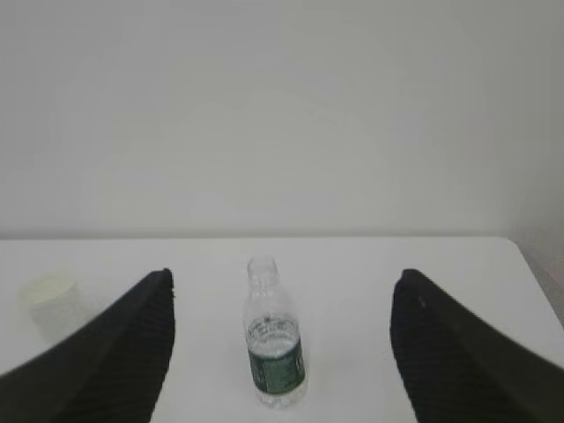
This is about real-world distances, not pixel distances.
Euclidean distance the spot at pixel (12, 192) to the spot at pixel (367, 286):
641 mm
farther item, the spot at pixel (333, 294) vs the spot at pixel (12, 192):
The spot at pixel (12, 192)
distance the spot at pixel (333, 294) to the spot at pixel (77, 119):
488 mm
the spot at pixel (367, 286) range from camera:
616 mm
deeper object, the spot at pixel (77, 119) vs the spot at pixel (533, 306):
The spot at pixel (77, 119)
estimated depth of the spot at pixel (123, 23):
615 mm
